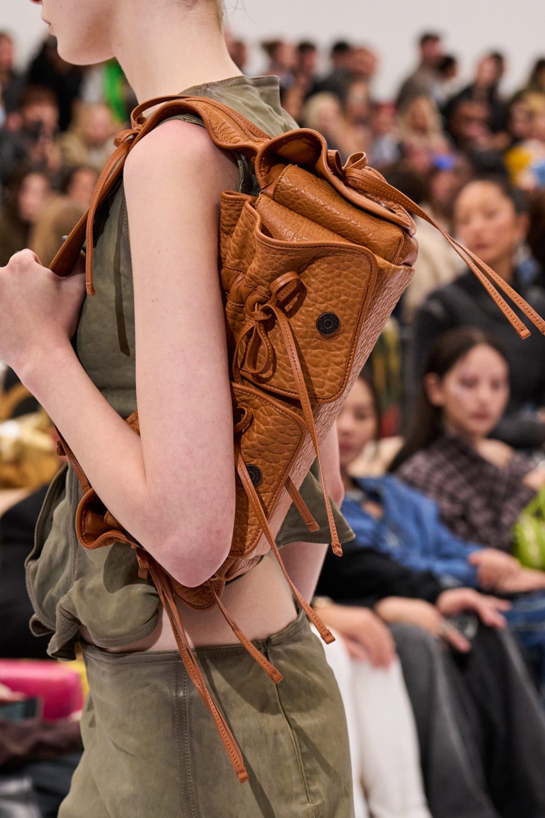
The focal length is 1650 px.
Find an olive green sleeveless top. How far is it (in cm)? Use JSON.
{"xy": [113, 371], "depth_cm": 114.4}
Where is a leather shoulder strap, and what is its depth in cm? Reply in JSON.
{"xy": [141, 125], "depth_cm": 112.7}
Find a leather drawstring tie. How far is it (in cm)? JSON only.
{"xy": [250, 361], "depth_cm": 108.0}
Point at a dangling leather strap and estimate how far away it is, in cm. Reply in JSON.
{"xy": [192, 661], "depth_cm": 111.7}
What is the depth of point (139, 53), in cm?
116.7
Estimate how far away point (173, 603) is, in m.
1.12
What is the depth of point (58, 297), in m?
1.14
